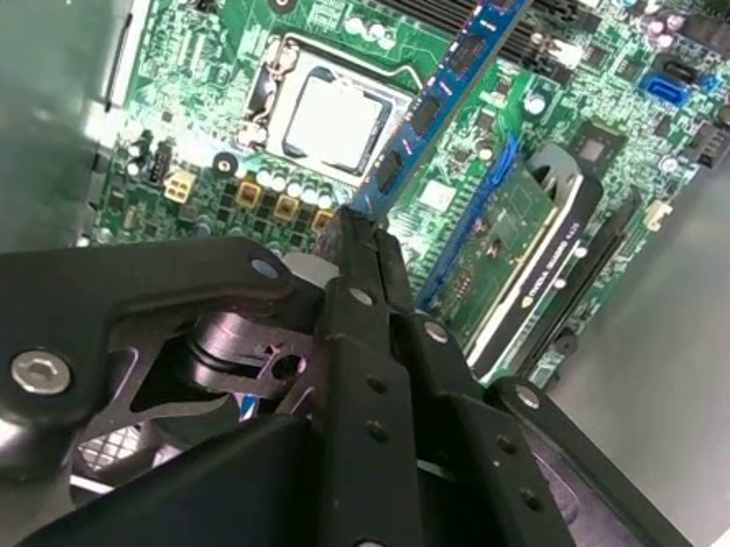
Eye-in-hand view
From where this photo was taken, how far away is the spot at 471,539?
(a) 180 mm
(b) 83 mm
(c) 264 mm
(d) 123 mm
(b) 83 mm
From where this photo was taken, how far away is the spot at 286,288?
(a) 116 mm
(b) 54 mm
(a) 116 mm
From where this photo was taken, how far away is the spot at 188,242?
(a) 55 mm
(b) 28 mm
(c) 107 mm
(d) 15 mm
(c) 107 mm
